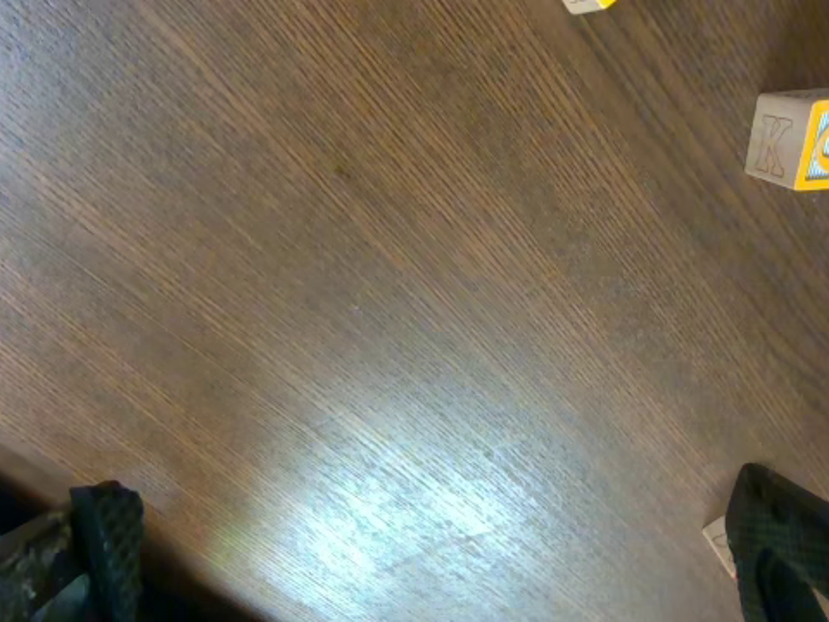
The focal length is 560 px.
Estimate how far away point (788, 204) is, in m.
0.23
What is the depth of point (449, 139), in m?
0.21
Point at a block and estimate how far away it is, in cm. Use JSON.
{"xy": [821, 132], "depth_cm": 18.7}
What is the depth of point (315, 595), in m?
0.32
